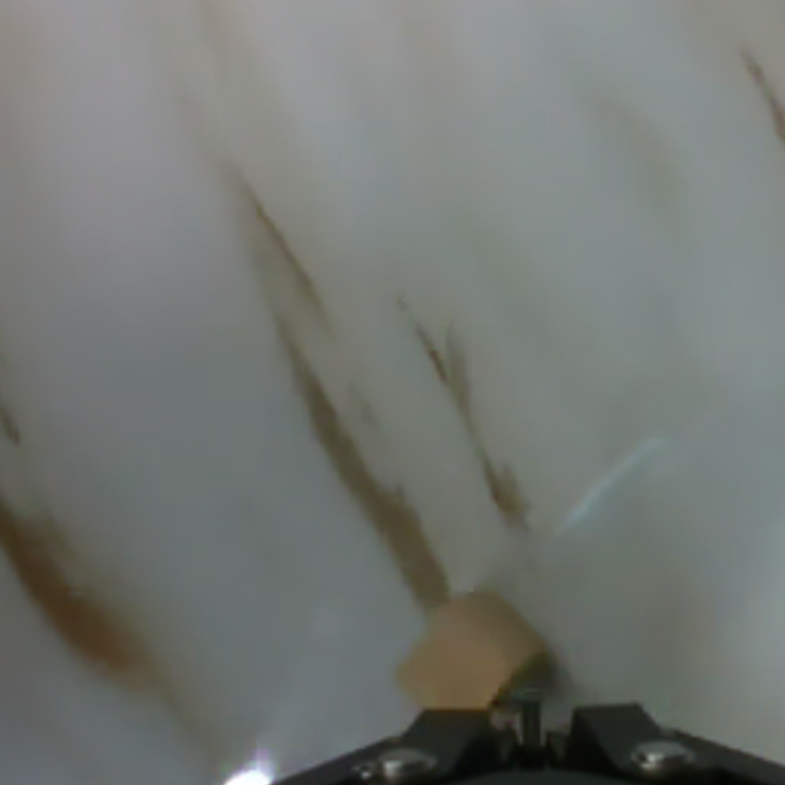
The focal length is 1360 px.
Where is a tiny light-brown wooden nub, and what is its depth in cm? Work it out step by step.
Location: (481, 650)
Endpoints: (409, 694), (521, 617)
Apparent size = sqrt((521 - 409)^2 + (694 - 617)^2) = 136 px
Real size ≈ 2.8 cm
Depth = focal length * real size / apparent size = 1360 * 2.8 / 136 = 28.0 cm
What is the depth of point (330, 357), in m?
0.280
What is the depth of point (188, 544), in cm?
28.6
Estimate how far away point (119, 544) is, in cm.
28.9
